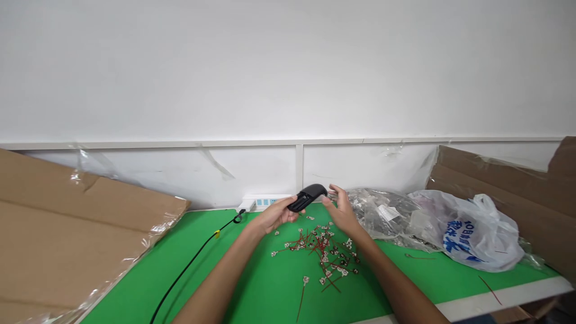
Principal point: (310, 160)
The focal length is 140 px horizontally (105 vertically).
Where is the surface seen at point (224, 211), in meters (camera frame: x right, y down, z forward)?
(-0.310, 0.244, 0.513)

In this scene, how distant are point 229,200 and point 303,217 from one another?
12.15 inches

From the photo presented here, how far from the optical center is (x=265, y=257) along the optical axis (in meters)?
0.360

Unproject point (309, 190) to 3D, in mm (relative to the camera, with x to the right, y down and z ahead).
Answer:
(-3, 112, 411)

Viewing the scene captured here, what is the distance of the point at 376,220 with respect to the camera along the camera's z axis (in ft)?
1.445

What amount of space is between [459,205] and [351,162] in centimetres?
36.0

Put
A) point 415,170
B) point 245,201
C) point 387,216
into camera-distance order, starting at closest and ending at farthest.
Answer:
point 387,216 < point 245,201 < point 415,170

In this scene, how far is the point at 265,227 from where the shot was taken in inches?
12.95

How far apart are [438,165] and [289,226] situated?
0.696 meters

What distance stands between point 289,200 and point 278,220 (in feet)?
0.251

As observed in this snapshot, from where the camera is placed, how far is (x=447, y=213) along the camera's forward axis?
0.478m

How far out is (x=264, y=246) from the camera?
38.8 centimetres

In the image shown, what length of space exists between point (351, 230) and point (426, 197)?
0.435m

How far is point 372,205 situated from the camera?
0.484 m

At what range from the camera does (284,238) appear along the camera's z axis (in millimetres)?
413

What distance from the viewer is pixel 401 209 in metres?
0.497

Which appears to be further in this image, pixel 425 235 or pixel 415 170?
pixel 415 170

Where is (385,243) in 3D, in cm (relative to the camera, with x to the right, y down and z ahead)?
(21.3, 31.1, 40.3)

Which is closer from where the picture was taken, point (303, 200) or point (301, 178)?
point (303, 200)

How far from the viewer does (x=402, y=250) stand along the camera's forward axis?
386 millimetres

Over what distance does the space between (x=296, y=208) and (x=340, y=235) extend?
0.661ft

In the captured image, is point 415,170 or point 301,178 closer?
point 301,178

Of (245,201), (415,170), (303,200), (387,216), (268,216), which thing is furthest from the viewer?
(415,170)
